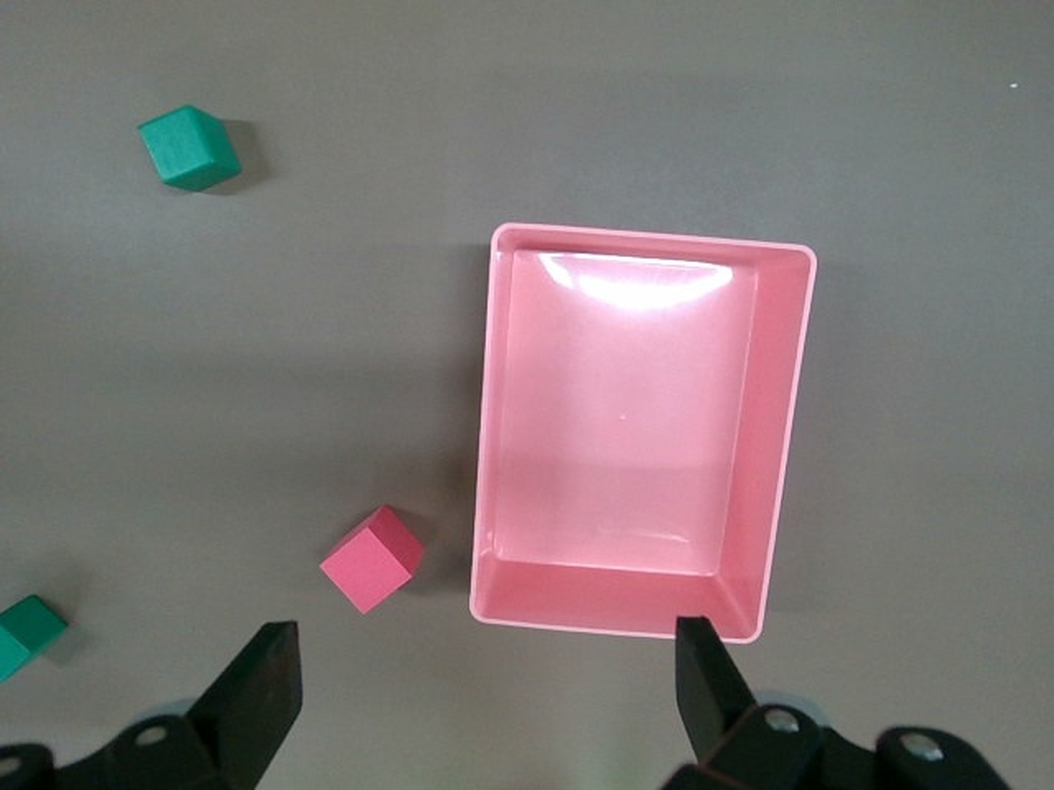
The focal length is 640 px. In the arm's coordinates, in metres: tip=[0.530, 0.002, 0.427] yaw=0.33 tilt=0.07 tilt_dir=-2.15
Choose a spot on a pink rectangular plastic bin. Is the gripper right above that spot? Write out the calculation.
Pink rectangular plastic bin: pixel (643, 366)
Going straight down, the gripper lands at: (541, 387)
Offset right in the picture ≈ 0.092 m
Offset up in the picture ≈ 0.019 m
Picture right, in the arm's axes = (cos(yaw), sin(yaw)) = (cos(0.33), sin(0.33)) = (0.946, 0.324)
Picture up, in the arm's axes = (-sin(yaw), cos(yaw)) = (-0.324, 0.946)
Move = offset right · picture right + offset up · picture up = 0.092 · (0.946, 0.324) + 0.019 · (-0.324, 0.946) = (0.081, 0.048) m
Goal = tip + move = (0.530, 0.002) + (0.081, 0.048) = (0.611, 0.050) m
Length of the move = √(0.081² + 0.048²) = 0.094 m
Lined up (within 0.02 m)? 0.094 ≥ 0.02, so no
